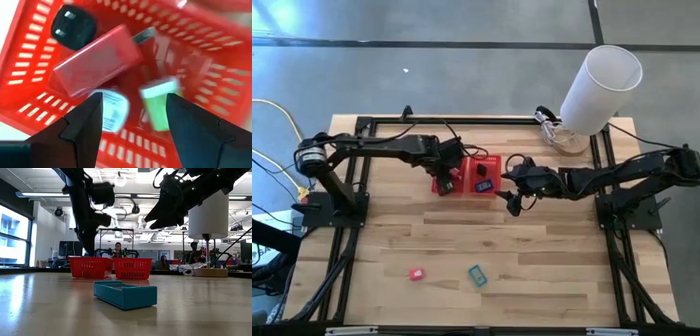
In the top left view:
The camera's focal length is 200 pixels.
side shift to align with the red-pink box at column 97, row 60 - 0.022 m left
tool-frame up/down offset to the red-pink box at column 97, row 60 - 0.020 m up
